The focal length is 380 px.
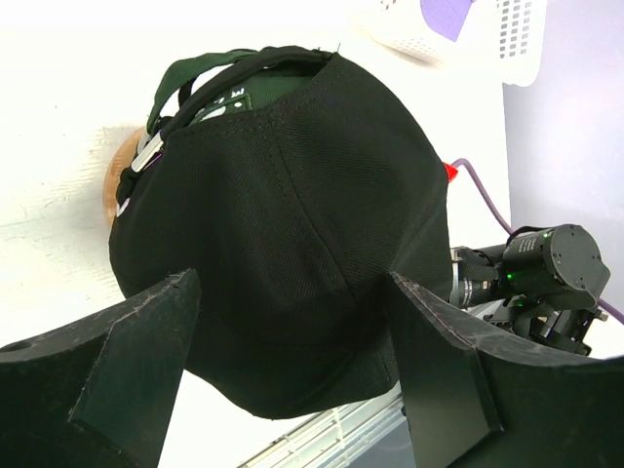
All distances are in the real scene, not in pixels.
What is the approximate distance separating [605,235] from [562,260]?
46.0cm

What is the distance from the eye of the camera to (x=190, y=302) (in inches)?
5.43

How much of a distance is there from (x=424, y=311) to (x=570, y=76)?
2.366ft

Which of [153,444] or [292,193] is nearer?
[153,444]

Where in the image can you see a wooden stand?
(109, 190)

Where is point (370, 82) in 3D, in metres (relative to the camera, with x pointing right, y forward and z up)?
(0.030, 0.171, 0.070)

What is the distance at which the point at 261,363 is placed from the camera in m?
0.161

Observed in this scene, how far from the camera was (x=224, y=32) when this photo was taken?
1.230 ft

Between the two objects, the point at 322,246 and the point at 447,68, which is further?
the point at 447,68

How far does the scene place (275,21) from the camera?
0.405m

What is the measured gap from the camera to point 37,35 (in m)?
0.291

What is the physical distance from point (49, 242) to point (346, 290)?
0.274m

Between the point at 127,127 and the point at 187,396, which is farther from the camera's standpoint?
the point at 187,396

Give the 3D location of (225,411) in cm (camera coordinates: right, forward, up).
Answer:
(-8.6, 41.4, -19.0)

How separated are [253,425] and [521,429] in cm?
43.0

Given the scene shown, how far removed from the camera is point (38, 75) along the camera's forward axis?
0.965 ft

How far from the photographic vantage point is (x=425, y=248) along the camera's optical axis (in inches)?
6.92

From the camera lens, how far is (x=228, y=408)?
1.363 ft
